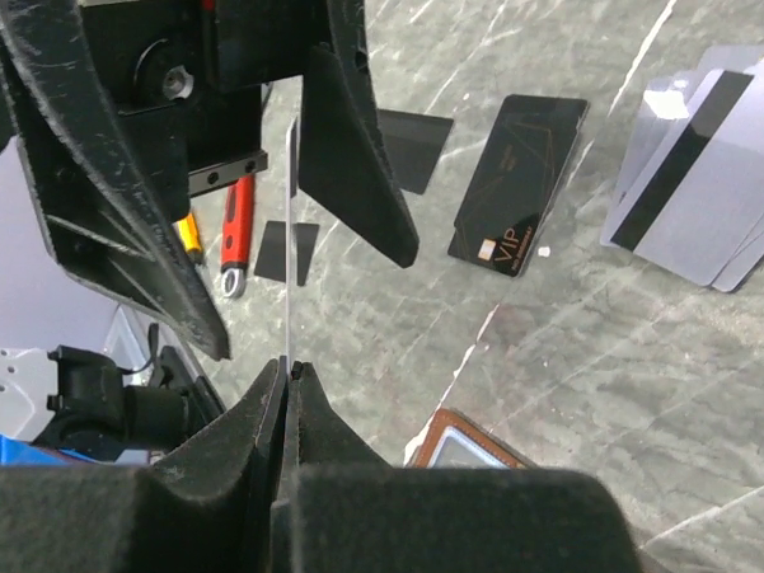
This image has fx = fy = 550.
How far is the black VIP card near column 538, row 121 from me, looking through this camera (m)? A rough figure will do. 0.31 m
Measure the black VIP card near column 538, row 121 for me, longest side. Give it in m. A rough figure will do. 0.10 m
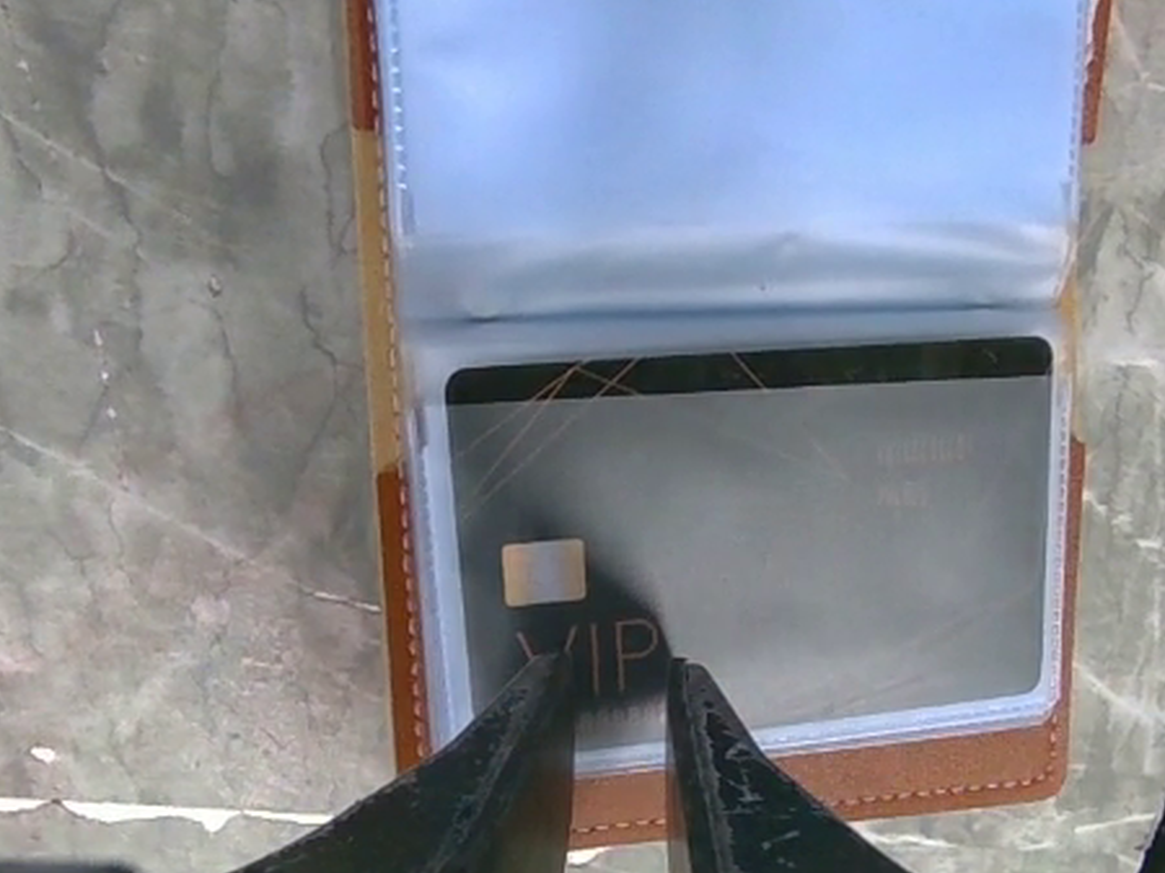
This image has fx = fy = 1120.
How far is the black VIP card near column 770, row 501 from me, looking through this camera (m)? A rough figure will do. 0.15 m
